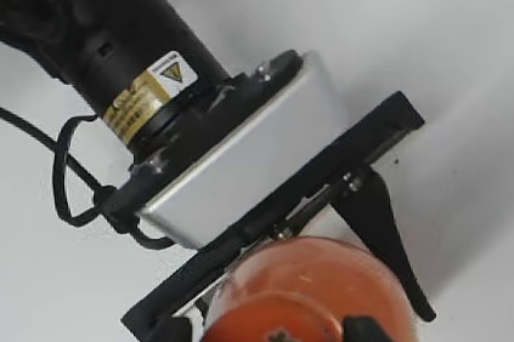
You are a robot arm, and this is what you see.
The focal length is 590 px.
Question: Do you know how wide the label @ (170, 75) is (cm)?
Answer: 1.8 centimeters

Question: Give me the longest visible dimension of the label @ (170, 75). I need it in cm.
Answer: 5.1 centimeters

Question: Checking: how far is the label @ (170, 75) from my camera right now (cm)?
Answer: 29.0 centimeters

